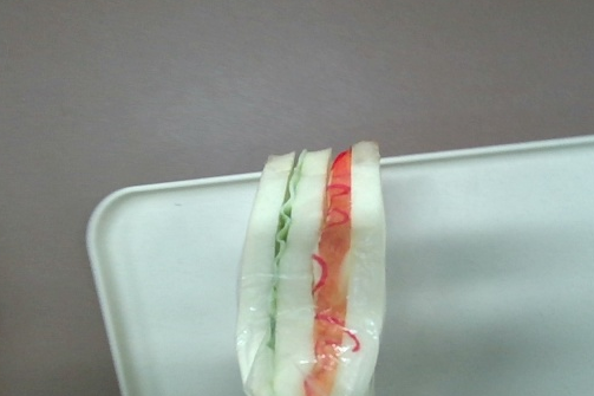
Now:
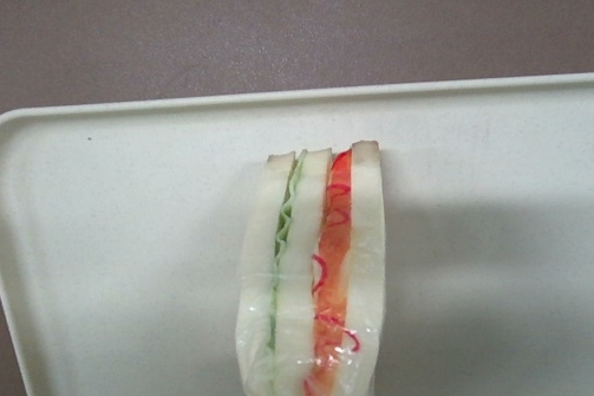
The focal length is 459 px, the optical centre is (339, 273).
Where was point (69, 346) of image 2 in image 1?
[157, 370]
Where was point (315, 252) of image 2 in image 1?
moved
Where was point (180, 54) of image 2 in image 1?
[247, 140]
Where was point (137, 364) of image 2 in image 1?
[213, 380]
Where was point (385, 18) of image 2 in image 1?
[398, 108]
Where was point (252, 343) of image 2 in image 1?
moved
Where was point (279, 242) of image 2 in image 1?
moved
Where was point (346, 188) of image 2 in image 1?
moved
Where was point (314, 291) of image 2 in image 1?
moved
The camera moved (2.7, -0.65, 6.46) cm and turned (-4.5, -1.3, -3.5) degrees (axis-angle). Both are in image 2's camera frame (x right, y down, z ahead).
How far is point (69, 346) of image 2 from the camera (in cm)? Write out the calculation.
Same point in image 1: (157, 370)
Lens distortion: small
Corrected for the turn = (157, 370) rotated by (4.5, 1.3, 3.5) degrees = (167, 322)
Disparity in x = 167 - 69 = 98 px
Pixels from centre = 167 - 339 = -172 px
Depth = (focal length * move right - pixels from centre * move ahead) / disparity = (459 * 2.7 - (-172) * 6.46) / 98 = (1239.3 - (-1111.12)) / 98 = 2350.42 / 98 = 24.0 cm
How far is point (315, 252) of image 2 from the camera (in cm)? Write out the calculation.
Same point in image 1: it moved, so can't triangulate
Depth ≈ 16.3 cm
